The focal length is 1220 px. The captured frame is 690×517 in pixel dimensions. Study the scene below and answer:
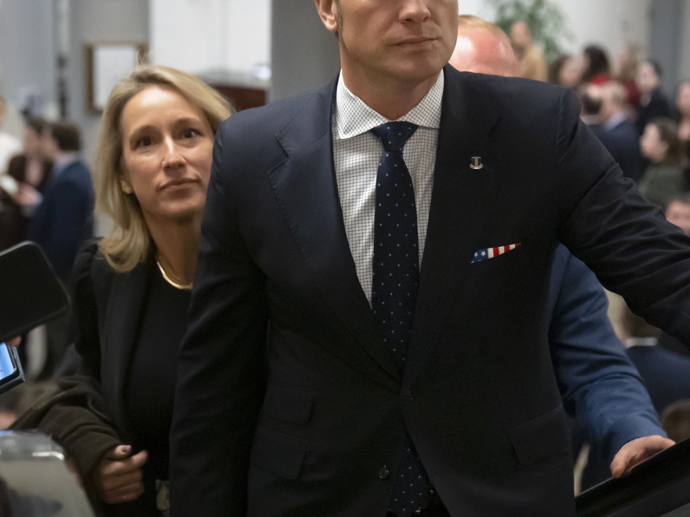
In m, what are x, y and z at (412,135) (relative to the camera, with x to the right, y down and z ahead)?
(0.11, -0.20, 2.01)

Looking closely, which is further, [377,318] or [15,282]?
[377,318]

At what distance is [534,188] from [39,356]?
7.36 m

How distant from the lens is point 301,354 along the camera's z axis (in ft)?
6.67

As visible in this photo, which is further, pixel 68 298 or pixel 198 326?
pixel 198 326

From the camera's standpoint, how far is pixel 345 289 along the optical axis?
1953 mm

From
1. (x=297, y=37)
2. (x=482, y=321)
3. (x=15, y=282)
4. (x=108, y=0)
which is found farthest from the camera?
(x=108, y=0)

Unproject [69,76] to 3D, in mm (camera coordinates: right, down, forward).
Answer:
(-2278, -1511, 10010)

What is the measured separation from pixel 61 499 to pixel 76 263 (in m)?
1.04

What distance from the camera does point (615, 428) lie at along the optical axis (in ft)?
7.93

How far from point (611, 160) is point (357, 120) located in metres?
0.42

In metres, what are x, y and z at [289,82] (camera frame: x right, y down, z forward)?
(-0.21, -0.67, 4.65)

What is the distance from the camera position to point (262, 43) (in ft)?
62.6

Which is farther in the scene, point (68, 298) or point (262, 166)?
point (262, 166)

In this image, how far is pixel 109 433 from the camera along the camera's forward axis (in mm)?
2553

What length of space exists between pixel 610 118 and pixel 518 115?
9761mm

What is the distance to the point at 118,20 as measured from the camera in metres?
10.1

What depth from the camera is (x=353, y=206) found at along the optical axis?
200cm

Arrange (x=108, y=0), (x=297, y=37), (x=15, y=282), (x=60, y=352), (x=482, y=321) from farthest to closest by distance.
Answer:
1. (x=108, y=0)
2. (x=60, y=352)
3. (x=297, y=37)
4. (x=482, y=321)
5. (x=15, y=282)

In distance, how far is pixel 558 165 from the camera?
197 centimetres

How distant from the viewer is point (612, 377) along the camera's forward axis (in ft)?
8.31

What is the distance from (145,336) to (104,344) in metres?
0.13

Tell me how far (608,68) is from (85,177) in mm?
8337
